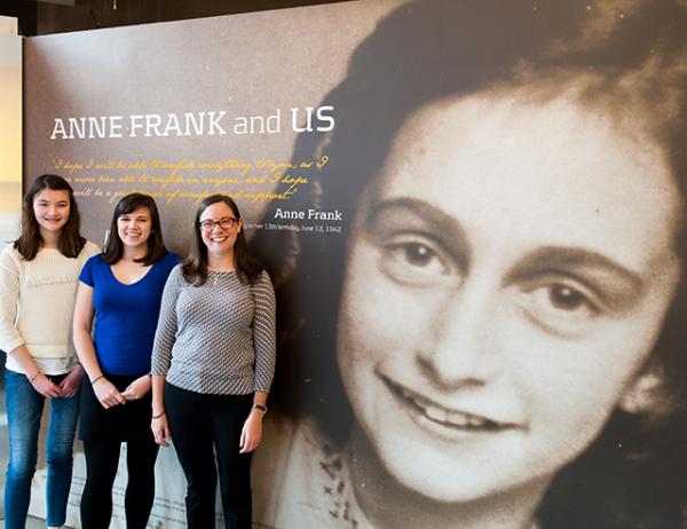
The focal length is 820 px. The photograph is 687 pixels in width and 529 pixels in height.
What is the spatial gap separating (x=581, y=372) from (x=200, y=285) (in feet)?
4.00

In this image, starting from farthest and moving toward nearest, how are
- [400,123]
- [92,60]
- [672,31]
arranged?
[92,60] → [400,123] → [672,31]

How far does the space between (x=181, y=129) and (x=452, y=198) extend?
3.64 ft

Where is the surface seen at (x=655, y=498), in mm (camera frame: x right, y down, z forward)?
(900, 675, 2371)

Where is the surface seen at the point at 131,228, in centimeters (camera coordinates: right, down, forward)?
(-73, -12, 281)

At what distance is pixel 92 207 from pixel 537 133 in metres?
1.83

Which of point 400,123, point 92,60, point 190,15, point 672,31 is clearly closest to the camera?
point 672,31

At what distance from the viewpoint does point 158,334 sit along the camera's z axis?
2.74m

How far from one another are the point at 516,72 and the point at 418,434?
119cm

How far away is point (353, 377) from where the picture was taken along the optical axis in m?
2.81

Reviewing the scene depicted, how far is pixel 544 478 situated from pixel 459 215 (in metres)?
0.85

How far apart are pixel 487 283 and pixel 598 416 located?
51 centimetres

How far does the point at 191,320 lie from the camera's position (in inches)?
105

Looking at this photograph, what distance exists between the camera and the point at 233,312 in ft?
8.71

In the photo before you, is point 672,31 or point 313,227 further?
point 313,227

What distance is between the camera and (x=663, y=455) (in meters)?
2.35

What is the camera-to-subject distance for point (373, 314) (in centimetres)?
274

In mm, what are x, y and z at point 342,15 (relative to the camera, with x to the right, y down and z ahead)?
(-2, -822, 2713)

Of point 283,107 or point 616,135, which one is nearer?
point 616,135

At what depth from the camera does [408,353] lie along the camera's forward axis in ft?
8.80

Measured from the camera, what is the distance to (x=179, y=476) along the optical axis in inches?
127

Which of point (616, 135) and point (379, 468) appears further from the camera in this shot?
point (379, 468)

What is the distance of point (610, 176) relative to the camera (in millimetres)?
2332
